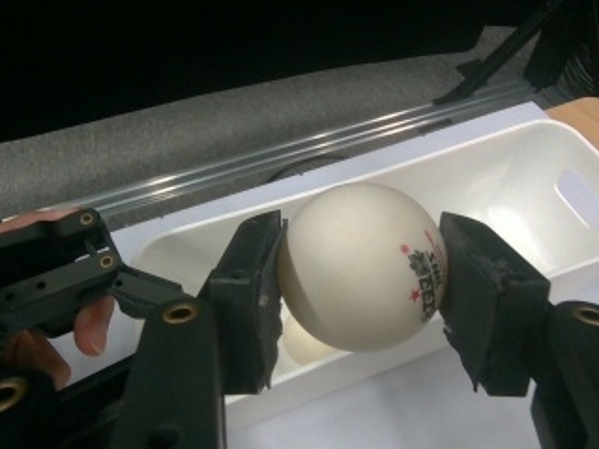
Question: What is the distance between the camera and the bin at (523, 169)?
[1] 539mm
[2] 284mm
[3] 1023mm
Answer: [2]

Question: Quick one: depth of the ball at (360, 279)?
[1] 362mm
[2] 79mm
[3] 169mm
Answer: [2]

Question: the depth at pixel (87, 105)?
[1] 1133mm
[2] 137mm
[3] 560mm
[4] 277mm
Answer: [1]

Question: Need depth of pixel (216, 189) from the camera.
[1] 1222mm
[2] 2579mm
[3] 579mm
[4] 5439mm
Answer: [1]

Question: camera to pixel (489, 36) distance pls
[1] 1445mm
[2] 3246mm
[3] 2166mm
Answer: [1]

